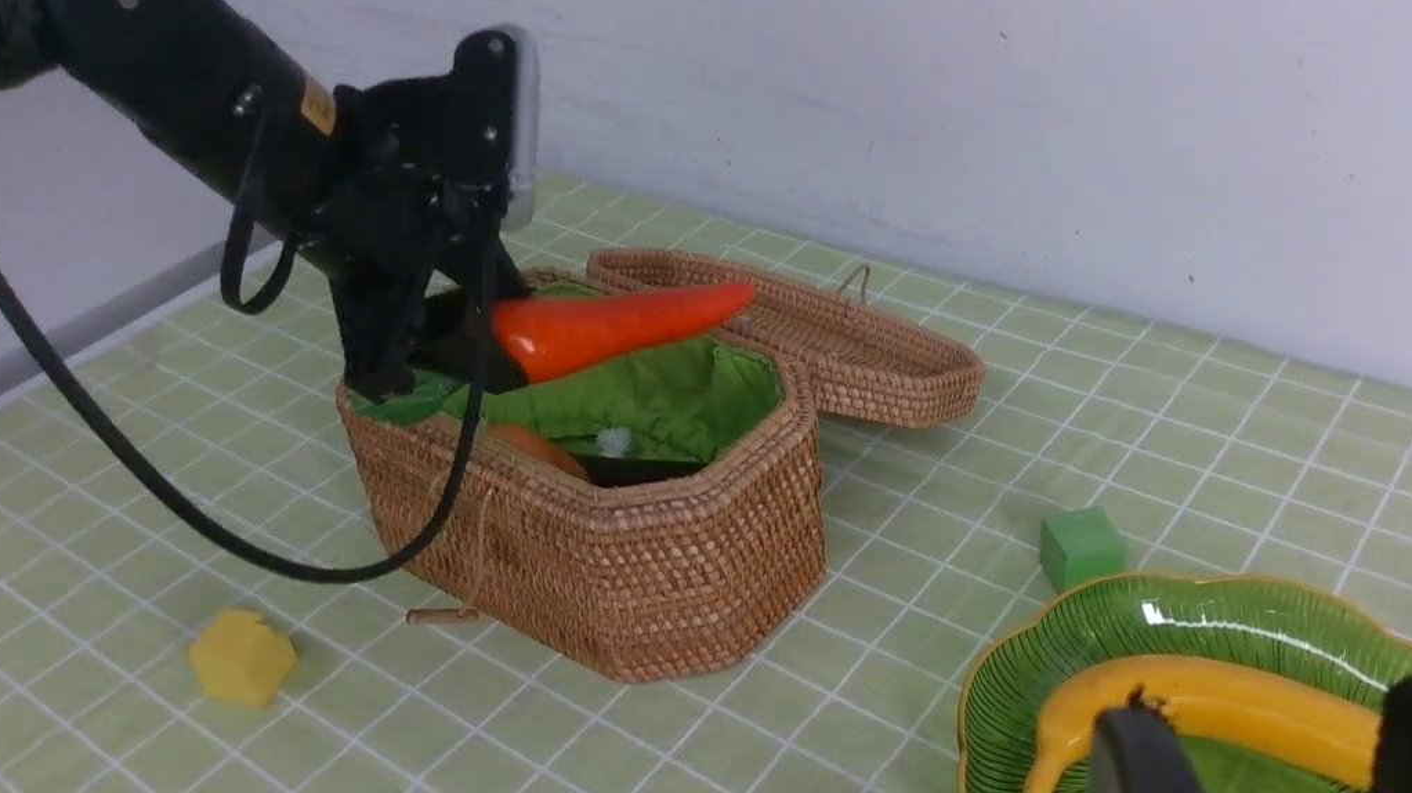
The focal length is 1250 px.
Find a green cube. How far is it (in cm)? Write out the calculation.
Position in the image: (1081, 539)
Edges: (1041, 559), (1119, 532)
Size in pixels = sqrt((1119 - 1041)^2 + (559 - 532)^2) = 83 px
Real size ≈ 4.4 cm
Distance from the camera = focal length * real size / size in pixels = 1250 * 4.4 / 83 = 66.3 cm
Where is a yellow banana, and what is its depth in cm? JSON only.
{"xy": [1241, 705], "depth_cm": 58.0}
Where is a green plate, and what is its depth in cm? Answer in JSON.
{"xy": [1271, 626], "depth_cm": 62.8}
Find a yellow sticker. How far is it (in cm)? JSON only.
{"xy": [319, 104], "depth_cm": 47.6}
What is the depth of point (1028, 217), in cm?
90.8
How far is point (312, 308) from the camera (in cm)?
101.6
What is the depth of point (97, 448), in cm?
88.2
